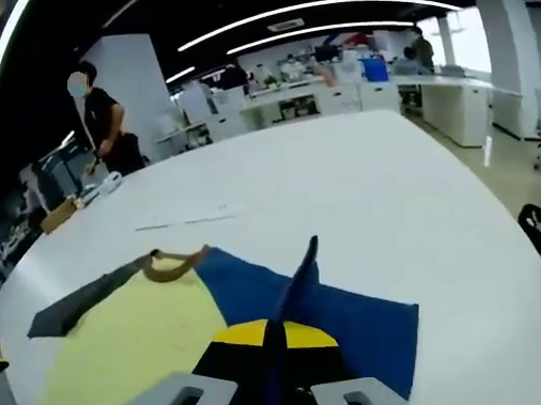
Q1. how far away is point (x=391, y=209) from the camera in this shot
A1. 0.276 metres.

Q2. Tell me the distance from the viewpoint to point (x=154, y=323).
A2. 0.227 metres.

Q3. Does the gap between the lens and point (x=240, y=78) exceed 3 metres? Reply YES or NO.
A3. YES.

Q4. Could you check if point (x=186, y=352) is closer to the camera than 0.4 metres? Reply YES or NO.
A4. YES.

